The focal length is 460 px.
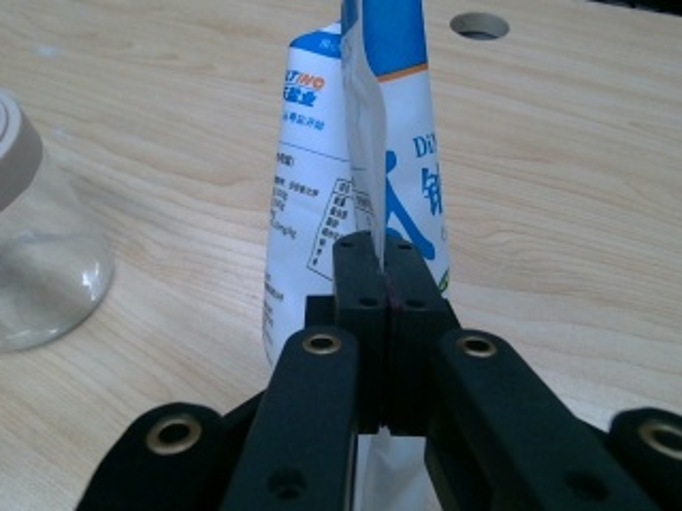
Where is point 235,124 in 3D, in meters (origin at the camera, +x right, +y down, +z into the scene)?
(-0.072, -0.090, 0.317)

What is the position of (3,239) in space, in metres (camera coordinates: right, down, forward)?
(-0.128, -0.006, 0.173)

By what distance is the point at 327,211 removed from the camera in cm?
14.1

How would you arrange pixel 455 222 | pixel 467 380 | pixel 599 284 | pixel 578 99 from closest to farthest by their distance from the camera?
1. pixel 467 380
2. pixel 599 284
3. pixel 455 222
4. pixel 578 99

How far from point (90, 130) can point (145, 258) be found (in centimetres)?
13.2

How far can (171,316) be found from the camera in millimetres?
226

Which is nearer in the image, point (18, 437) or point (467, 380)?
point (467, 380)

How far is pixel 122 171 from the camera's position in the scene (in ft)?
0.953

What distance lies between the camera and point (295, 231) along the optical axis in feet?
0.481

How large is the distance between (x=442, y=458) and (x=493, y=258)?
0.604ft

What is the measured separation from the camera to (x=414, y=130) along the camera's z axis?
116mm

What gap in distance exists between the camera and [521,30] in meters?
0.387

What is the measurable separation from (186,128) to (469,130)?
0.192 meters

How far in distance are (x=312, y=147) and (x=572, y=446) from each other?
107 mm

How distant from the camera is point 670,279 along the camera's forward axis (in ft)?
0.768

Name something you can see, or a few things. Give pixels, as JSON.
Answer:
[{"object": "pouch", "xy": [352, 182]}]

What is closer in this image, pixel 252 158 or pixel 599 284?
pixel 599 284

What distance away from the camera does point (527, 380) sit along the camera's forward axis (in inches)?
2.58
